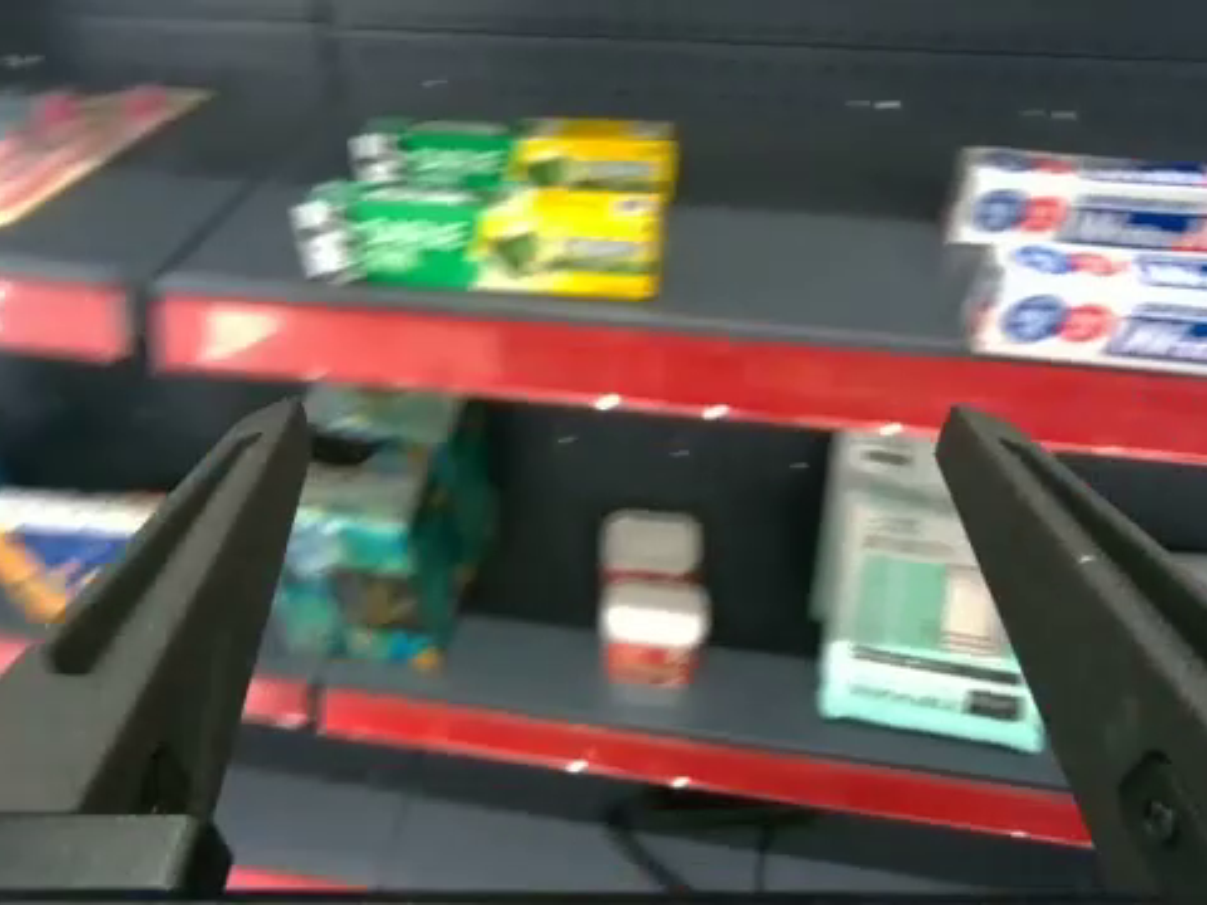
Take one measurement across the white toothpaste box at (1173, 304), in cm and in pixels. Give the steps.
Actual size ≈ 5.1 cm
Opposite edges: (1168, 371), (1177, 255)
Apparent size = sqrt((1177 - 1168)^2 + (371 - 255)^2) = 116 px
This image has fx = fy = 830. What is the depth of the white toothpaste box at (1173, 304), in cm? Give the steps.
Depth = focal length * actual size / apparent size = 830 * 5.1 / 116 = 36.5 cm
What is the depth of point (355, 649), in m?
0.706
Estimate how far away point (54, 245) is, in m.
0.469
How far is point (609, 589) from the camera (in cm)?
69.4
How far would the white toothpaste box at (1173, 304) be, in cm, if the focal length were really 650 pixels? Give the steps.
Depth = focal length * actual size / apparent size = 650 * 5.1 / 116 = 28.6 cm
